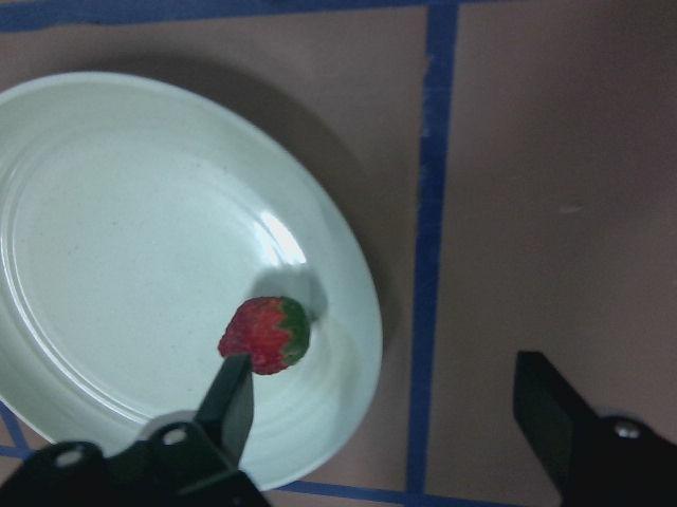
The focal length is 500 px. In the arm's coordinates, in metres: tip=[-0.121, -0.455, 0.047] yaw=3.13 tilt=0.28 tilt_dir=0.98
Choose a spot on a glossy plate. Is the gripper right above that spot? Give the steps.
Glossy plate: pixel (153, 211)
Going straight down, the gripper lands at: (396, 292)
Error right in the picture ≈ -0.100 m
Error up in the picture ≈ 0.034 m
Picture right, in the arm's axes = (cos(yaw), sin(yaw)) = (cos(3.13), sin(3.13)) = (-1.000, 0.012)
Picture up, in the arm's axes = (-sin(yaw), cos(yaw)) = (-0.012, -1.000)
Move = error right · picture right + error up · picture up = -0.100 · (-1.000, 0.012) + 0.034 · (-0.012, -1.000) = (0.100, -0.035) m
Target = tip + move = (-0.121, -0.455) + (0.100, -0.035) = (-0.021, -0.490) m
Length of the move = √(0.100² + (-0.035)²) = 0.106 m
Lined up (within 0.02 m)? 0.106 ≥ 0.02, so no
